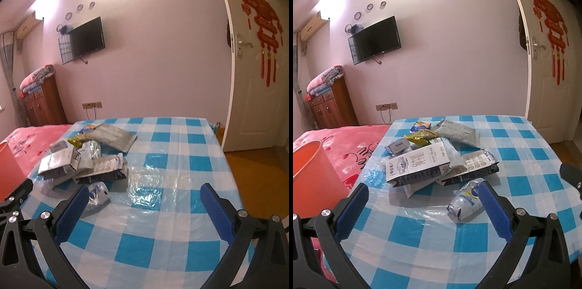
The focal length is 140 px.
Q1. How far is the wall-mounted television @ (375, 40) from where the picture was taken, in centimetres?
A1. Approximately 110 centimetres.

Q2. Calculate the distance from the blue-and-white checked cloth @ (525, 178) to the large white-and-black pouch @ (421, 166). Measure in centimetres.
A2. Somewhere around 25 centimetres.

Q3. Any idea how far pixel (468, 71) is from the wall-mounted television @ (375, 40), in centimetres?
A3. 112 centimetres

Q4. What's the distance to the blue-and-white checked cloth @ (525, 178) from the camera position, in centimetres?
A4. The camera is 27 centimetres from the blue-and-white checked cloth @ (525, 178).

Q5. What's the z-distance of the wooden cabinet @ (333, 107) from the camera, in centimetres?
A5. 151 centimetres.

Q6. Tell me the distance from the camera to the pink bedspread @ (354, 147). Measure in centimetres.
A6. 65 centimetres.

